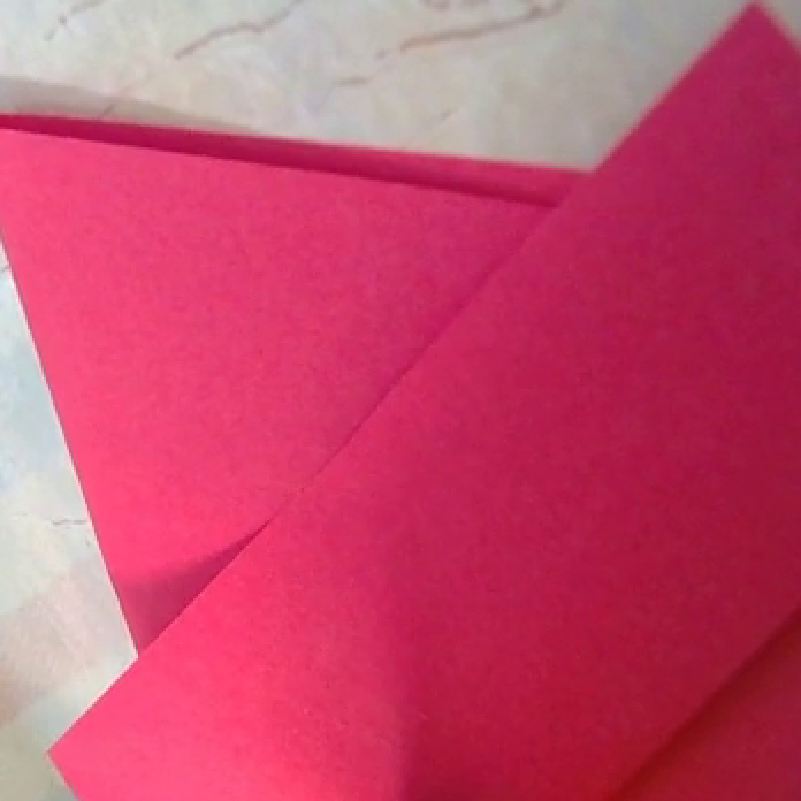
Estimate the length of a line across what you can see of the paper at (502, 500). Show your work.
Physical size: about 2.9 cm
Edge pixels: (393, 392), (706, 701)
Size in pixels = sqrt((706 - 393)^2 + (701 - 392)^2) = 440 px
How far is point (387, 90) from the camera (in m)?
0.053
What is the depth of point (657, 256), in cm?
4.7
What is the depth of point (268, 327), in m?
0.066
